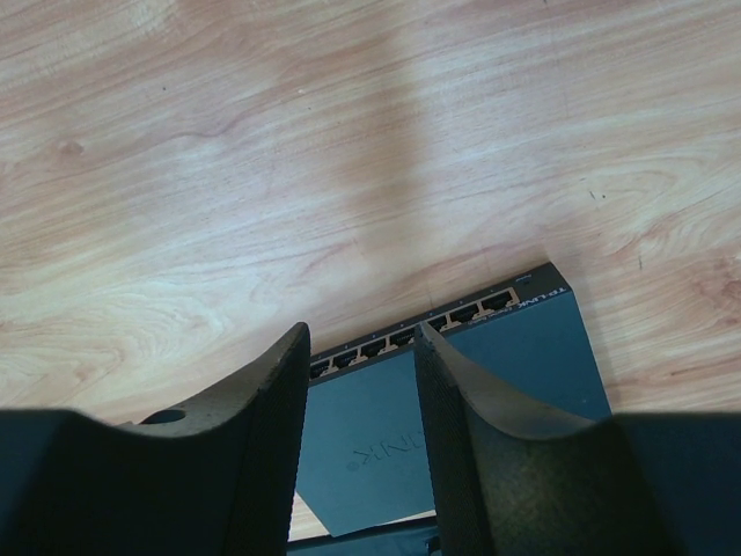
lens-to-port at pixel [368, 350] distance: 20.9 cm
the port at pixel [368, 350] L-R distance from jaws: right by 0.3 cm
